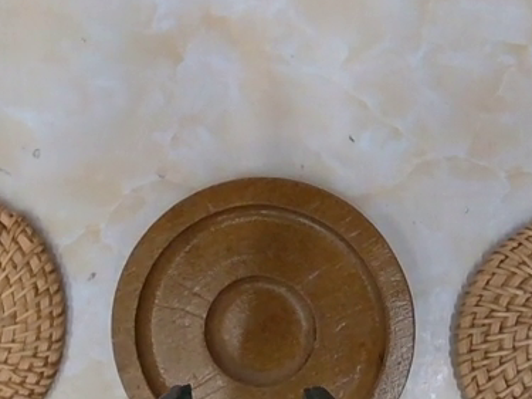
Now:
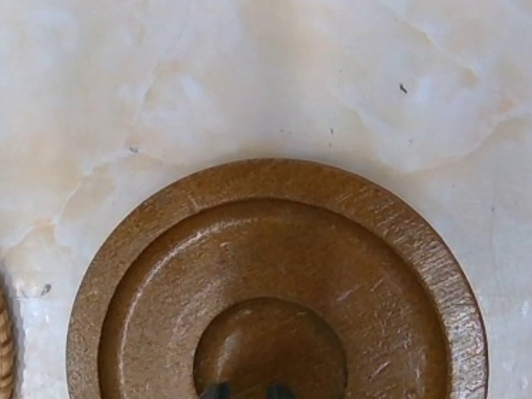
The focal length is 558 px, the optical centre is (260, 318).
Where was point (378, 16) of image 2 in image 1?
[334, 90]
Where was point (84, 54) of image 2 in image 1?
[129, 109]
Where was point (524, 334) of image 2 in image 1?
[438, 311]
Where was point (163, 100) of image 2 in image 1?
[184, 142]
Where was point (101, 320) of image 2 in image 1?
[138, 290]
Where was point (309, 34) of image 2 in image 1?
[287, 101]
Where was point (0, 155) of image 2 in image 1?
[64, 178]
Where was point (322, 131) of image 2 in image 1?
[295, 166]
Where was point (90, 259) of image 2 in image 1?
[126, 254]
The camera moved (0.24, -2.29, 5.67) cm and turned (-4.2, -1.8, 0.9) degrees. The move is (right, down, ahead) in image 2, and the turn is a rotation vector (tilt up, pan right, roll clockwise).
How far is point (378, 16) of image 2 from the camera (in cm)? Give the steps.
Same point in image 1: (334, 90)
Lens distortion: small
With the camera's turn undone = (334, 90) rotated by (4.2, 1.8, -0.9) degrees = (351, 38)
Parallax in x = 351 - 378 = -27 px
Pixels from centre = 351 - 260 = 91 px
Depth = (focal length * move right - pixels from centre * move ahead) / parallax = (558 * 0.24 - 91 * 5.67) / (-27) = (133.92 - 515.97) / (-27) = -382.05 / (-27) = 14.2 cm
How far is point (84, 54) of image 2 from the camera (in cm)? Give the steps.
Same point in image 1: (129, 109)
Lens distortion: small
With the camera's turn undone = (129, 109) rotated by (4.2, 1.8, -0.9) degrees = (140, 65)
Parallax in x = 140 - 84 = 56 px
Pixels from centre = 140 - 260 = -120 px
Depth = (focal length * move right - pixels from centre * move ahead) / parallax = (558 * 0.24 - (-120) * 5.67) / 56 = (133.92 - (-680.4)) / 56 = 814.32 / 56 = 14.5 cm
